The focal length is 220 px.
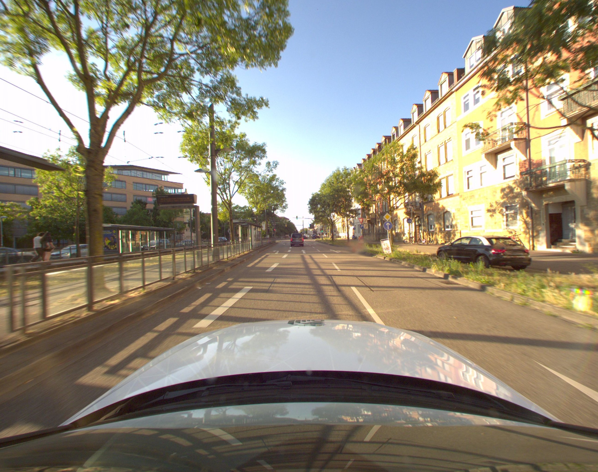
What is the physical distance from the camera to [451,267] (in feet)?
26.9

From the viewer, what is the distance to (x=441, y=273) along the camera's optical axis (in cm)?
822

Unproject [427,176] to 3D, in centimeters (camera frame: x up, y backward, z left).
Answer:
(370, -1453, -810)

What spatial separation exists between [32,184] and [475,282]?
251 ft

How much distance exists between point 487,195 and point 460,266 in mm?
13740

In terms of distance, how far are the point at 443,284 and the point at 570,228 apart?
47.4 ft

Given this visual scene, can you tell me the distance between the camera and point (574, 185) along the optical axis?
1233 centimetres

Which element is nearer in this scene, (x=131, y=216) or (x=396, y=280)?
(x=396, y=280)

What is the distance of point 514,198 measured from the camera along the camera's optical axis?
16.3 meters

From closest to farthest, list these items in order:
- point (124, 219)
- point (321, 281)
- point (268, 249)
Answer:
point (321, 281) → point (268, 249) → point (124, 219)

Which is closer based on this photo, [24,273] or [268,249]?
[24,273]

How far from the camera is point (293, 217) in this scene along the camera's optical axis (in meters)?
53.5

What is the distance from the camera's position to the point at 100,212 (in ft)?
16.1

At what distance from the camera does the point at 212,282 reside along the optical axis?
7.77 meters

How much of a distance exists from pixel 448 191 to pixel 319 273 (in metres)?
21.0

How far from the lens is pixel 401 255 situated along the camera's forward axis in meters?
12.9

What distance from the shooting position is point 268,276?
8501 millimetres

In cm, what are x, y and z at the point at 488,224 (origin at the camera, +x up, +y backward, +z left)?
(85, -1854, -1535)

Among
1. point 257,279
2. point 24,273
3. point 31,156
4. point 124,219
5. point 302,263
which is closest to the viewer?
point 24,273

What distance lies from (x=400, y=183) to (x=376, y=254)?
501 cm

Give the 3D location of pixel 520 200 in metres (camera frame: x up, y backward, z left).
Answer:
(2.38, -15.87, -15.43)

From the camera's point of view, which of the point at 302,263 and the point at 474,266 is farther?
the point at 302,263

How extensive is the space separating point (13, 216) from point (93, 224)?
4276 centimetres
